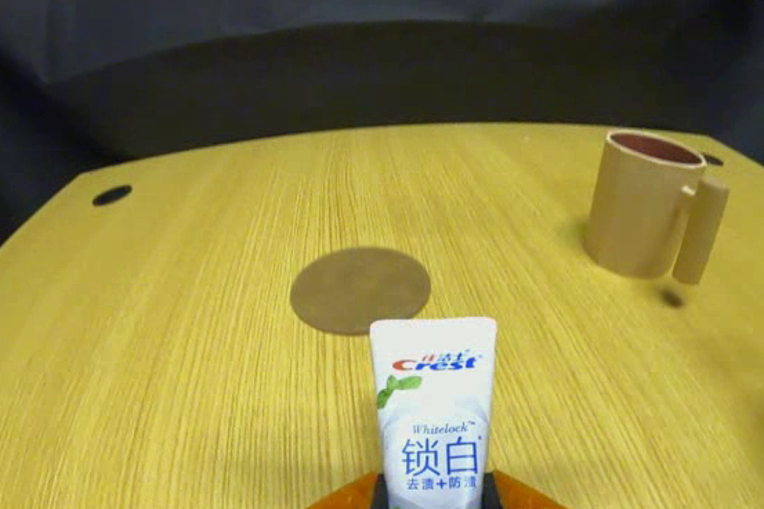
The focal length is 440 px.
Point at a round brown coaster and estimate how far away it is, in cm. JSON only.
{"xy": [361, 285], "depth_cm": 31.3}
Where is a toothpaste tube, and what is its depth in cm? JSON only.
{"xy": [427, 352], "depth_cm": 11.8}
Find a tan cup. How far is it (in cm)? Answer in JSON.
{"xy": [661, 199], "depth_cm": 27.0}
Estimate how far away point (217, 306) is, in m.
0.29
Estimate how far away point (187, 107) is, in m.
0.49
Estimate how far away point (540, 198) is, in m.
0.43
